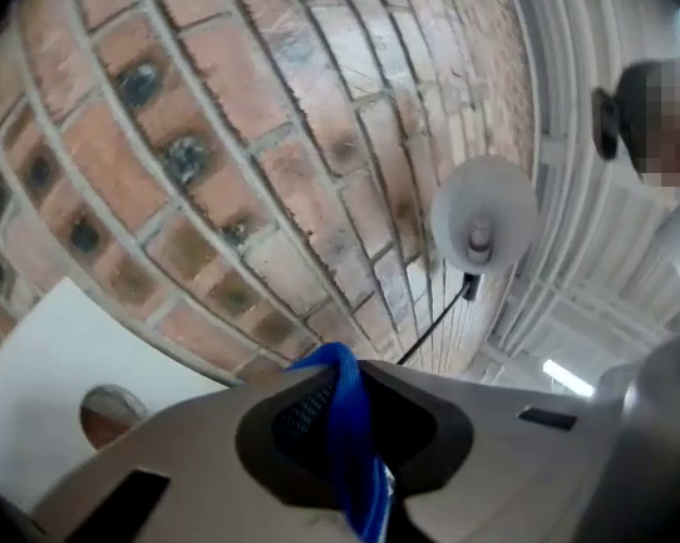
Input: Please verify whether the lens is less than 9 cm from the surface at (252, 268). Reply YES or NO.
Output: NO
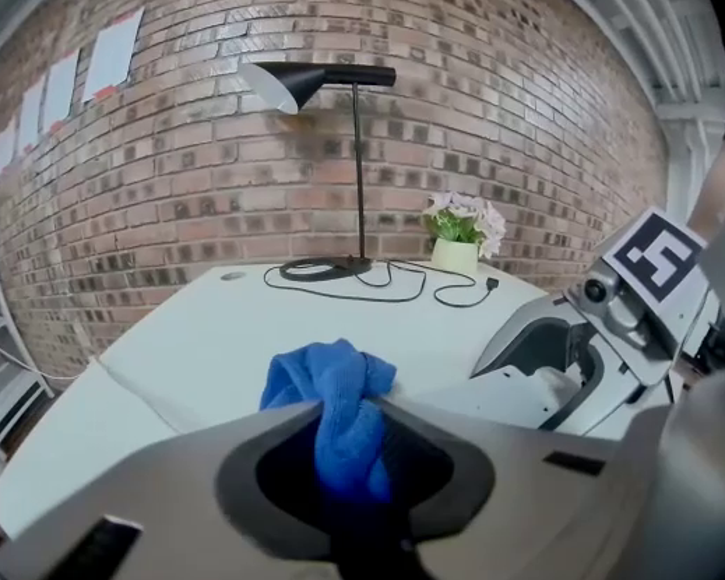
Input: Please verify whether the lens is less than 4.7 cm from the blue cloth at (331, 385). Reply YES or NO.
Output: NO
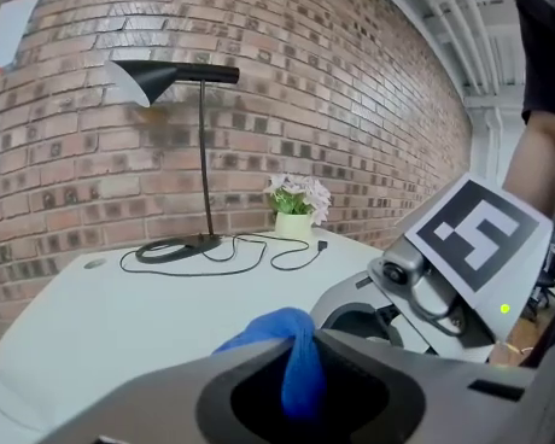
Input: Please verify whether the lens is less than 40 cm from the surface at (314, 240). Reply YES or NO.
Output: NO
